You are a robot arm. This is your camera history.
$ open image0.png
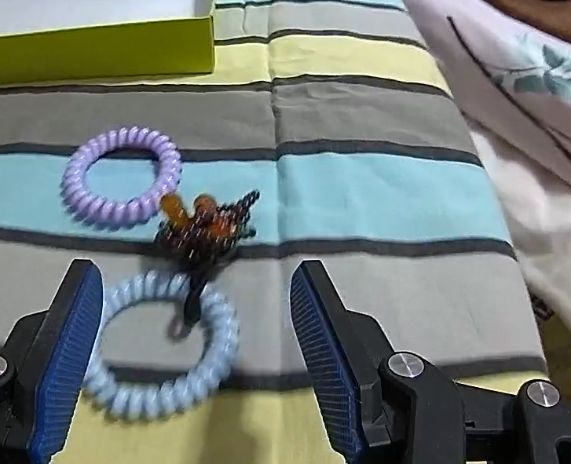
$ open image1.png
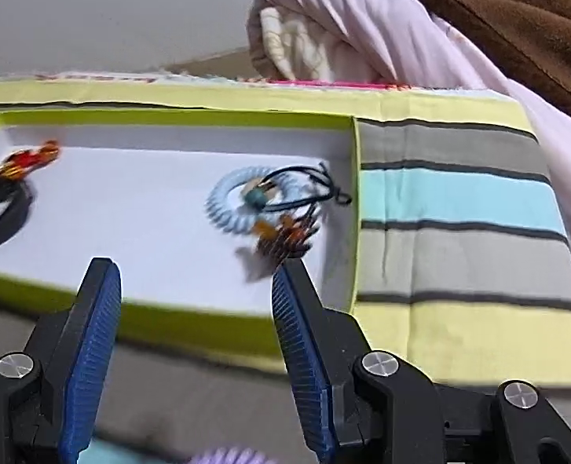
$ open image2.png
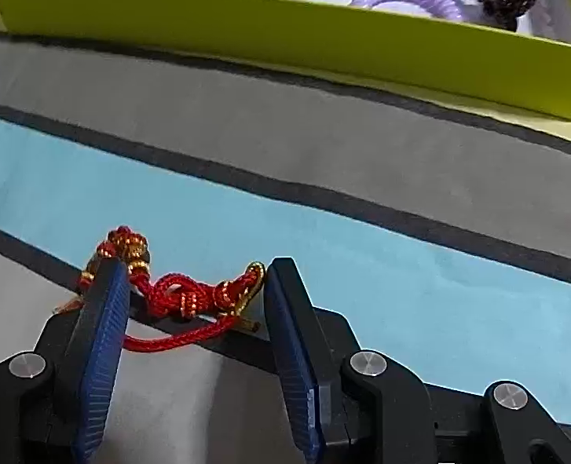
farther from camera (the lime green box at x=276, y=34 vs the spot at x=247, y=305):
lime green box at x=276, y=34
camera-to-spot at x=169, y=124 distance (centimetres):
17
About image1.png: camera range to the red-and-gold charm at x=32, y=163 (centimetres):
31
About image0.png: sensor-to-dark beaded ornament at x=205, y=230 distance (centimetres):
16
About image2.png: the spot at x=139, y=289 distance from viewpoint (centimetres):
13
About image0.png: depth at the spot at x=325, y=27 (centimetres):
28
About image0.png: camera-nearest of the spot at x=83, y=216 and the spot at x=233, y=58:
spot at x=83, y=216
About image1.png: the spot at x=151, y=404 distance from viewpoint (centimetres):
21
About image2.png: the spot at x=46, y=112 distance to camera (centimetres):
18
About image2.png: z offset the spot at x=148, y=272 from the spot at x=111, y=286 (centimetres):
3
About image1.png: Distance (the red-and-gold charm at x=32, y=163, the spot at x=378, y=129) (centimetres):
25
